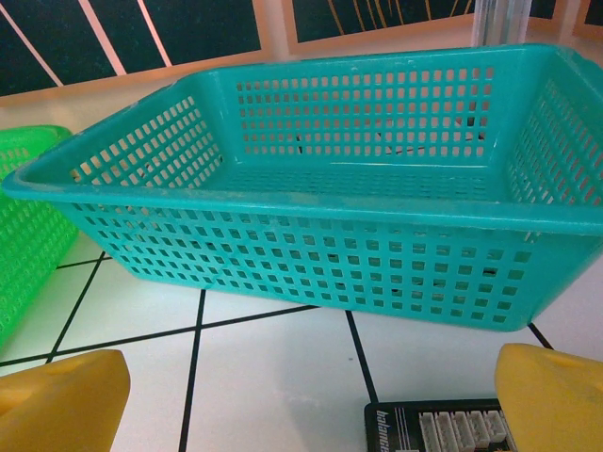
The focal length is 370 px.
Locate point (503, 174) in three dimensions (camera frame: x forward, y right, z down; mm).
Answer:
(327, 179, -49)

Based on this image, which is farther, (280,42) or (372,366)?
(280,42)

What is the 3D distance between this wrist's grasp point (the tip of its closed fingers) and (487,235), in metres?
0.096

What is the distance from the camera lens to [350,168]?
0.387 metres

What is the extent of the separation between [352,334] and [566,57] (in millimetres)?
244

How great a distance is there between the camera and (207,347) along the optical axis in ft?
0.770

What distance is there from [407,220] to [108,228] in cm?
18.3

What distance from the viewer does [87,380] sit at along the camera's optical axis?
7.8 centimetres

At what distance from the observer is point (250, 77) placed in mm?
384

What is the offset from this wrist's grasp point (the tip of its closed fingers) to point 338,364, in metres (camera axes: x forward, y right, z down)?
(0.118, 0.019, 0.042)

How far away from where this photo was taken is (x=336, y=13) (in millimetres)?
415

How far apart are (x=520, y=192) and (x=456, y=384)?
16.7 centimetres

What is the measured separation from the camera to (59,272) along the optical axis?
1.054ft

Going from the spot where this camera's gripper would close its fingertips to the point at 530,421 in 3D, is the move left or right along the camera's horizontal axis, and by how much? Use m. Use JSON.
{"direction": "right", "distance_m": 0.048}

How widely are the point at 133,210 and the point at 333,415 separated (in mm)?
154

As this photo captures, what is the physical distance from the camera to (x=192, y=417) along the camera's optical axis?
0.198 metres

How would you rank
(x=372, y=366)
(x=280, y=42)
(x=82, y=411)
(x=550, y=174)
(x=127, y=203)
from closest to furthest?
(x=82, y=411), (x=127, y=203), (x=372, y=366), (x=550, y=174), (x=280, y=42)

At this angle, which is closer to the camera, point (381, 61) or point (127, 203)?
point (127, 203)

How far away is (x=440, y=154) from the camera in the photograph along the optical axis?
0.358m

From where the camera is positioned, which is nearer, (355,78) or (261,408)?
(261,408)

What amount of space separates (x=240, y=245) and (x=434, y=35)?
1.255ft

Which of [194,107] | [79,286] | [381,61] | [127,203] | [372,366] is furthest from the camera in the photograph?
[194,107]

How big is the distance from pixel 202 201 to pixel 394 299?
117 mm

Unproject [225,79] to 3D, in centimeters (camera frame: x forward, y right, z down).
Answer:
(39.0, -7.9, -15.8)

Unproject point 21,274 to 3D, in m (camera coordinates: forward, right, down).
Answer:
(0.274, -0.208, 0.033)

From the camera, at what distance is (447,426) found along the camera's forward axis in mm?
160

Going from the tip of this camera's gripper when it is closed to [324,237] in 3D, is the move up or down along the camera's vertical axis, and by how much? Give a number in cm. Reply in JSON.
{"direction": "up", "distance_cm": 3.1}
